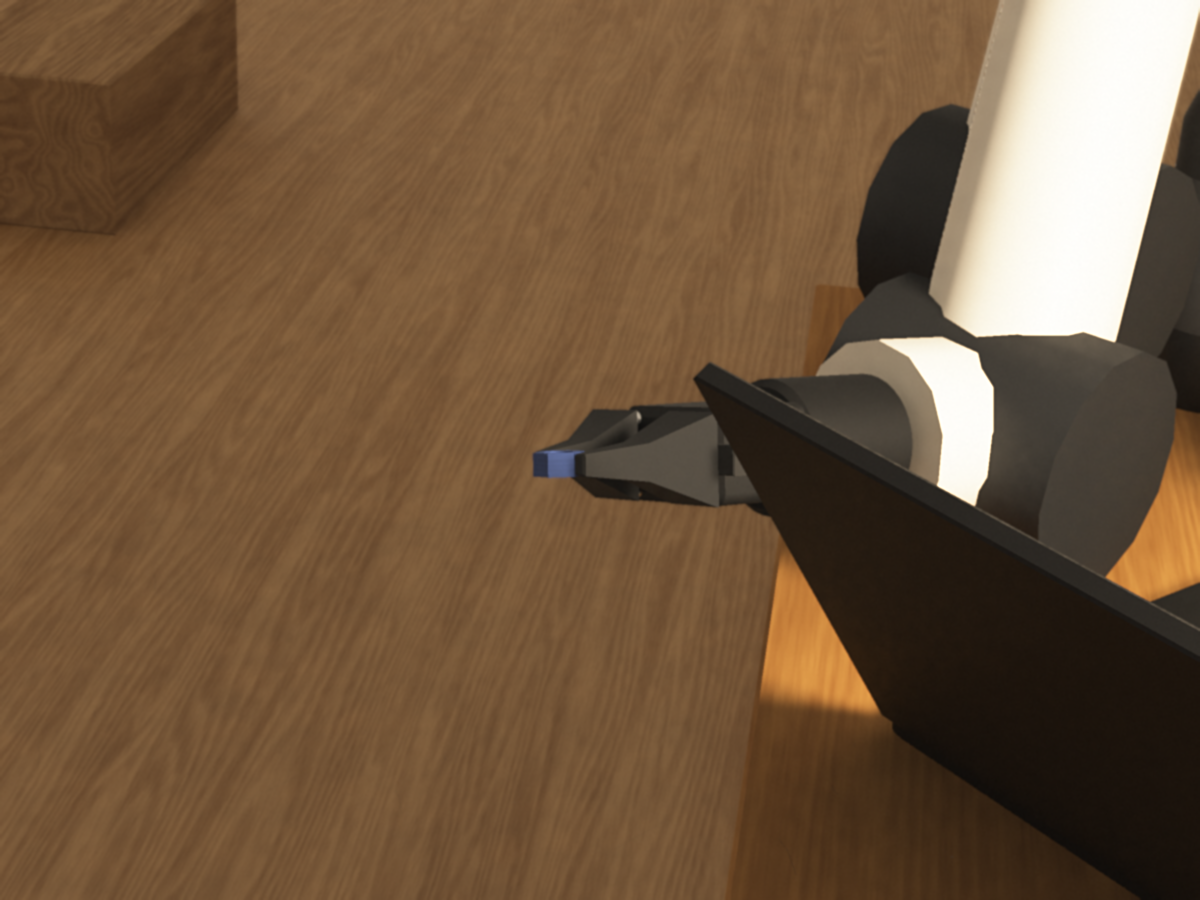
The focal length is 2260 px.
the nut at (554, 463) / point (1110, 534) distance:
261 millimeters.
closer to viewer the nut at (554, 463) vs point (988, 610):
Point (988, 610).
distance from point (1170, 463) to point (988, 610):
430 millimeters.
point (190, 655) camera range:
2367 millimeters.
